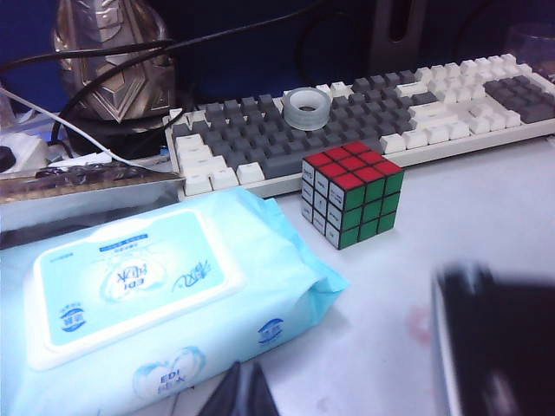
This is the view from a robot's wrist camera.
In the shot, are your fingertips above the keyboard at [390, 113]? No
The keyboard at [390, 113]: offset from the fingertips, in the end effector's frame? 11.7 cm right, 3.3 cm down and 34.8 cm forward
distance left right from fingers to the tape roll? 2.8 cm right
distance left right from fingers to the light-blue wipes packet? 6.3 cm left
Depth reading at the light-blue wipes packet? Around 20.6 cm
